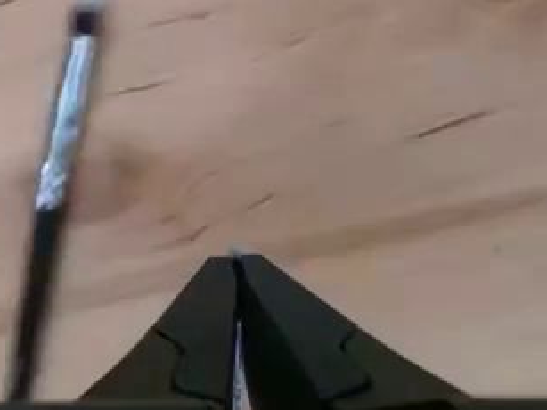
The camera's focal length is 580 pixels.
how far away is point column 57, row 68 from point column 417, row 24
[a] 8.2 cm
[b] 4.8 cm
[a] 8.2 cm
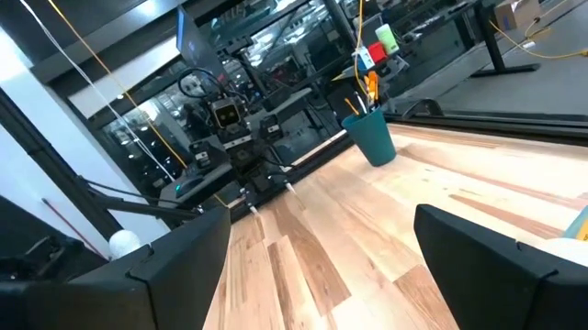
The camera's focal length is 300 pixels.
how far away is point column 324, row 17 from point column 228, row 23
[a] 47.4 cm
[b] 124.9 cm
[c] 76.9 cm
[b] 124.9 cm
